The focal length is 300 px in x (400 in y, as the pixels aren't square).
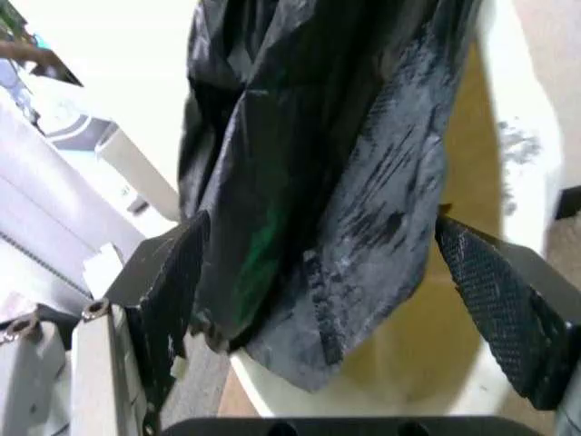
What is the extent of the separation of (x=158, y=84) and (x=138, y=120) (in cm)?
11.4

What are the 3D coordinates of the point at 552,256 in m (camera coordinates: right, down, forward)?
(0.474, 0.051, 0.515)

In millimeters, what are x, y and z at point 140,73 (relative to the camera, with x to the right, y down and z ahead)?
(-276, -207, 556)

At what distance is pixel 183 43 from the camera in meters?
0.492

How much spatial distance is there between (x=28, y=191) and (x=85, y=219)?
6.85 inches

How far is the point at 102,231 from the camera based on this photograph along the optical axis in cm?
111.7

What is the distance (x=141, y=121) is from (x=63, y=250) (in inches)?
25.28

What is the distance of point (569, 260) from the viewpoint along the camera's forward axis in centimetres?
50.1

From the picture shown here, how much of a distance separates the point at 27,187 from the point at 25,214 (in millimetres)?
69

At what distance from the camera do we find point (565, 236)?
0.520 meters

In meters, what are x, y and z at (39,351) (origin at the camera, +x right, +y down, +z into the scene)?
(-0.260, 0.105, 0.309)

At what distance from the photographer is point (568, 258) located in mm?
503

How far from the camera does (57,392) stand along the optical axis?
1.074ft

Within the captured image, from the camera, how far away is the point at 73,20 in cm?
52.5

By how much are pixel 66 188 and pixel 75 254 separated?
7.17 inches

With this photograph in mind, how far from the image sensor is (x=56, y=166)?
103.6cm

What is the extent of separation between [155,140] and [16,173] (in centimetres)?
64.9

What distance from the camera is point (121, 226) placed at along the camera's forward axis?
3.843ft

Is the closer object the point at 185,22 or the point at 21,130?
the point at 185,22
